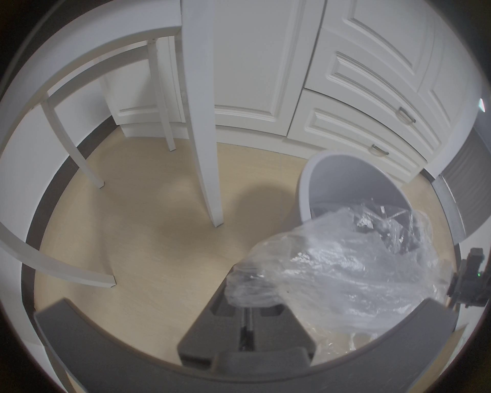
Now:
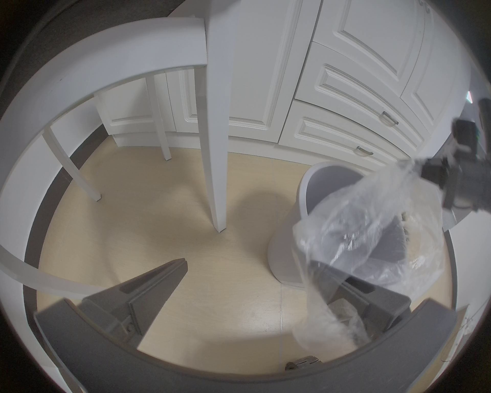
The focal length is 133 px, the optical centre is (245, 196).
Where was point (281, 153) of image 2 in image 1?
[290, 148]
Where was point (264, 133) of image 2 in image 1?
[271, 125]
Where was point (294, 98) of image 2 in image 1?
[304, 87]
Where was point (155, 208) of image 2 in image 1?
[154, 197]
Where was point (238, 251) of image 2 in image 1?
[234, 249]
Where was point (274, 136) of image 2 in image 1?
[283, 129]
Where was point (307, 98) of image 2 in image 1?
[318, 87]
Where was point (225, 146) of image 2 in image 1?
[211, 123]
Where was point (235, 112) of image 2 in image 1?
[241, 101]
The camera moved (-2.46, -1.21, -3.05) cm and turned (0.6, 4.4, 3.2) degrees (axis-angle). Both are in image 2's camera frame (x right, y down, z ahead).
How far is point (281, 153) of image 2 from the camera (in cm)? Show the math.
Match in image 1: (290, 148)
Lens distortion: small
With the camera's turn undone = (290, 148) rotated by (-0.6, -4.4, -3.2) degrees = (276, 148)
Shift in x = 276 − 281 = -5 px, too small to triangulate
Depth ≈ 53.4 cm
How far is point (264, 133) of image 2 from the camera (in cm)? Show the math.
Match in image 1: (271, 125)
Lens distortion: too large to triangulate
Depth ≈ 45.3 cm
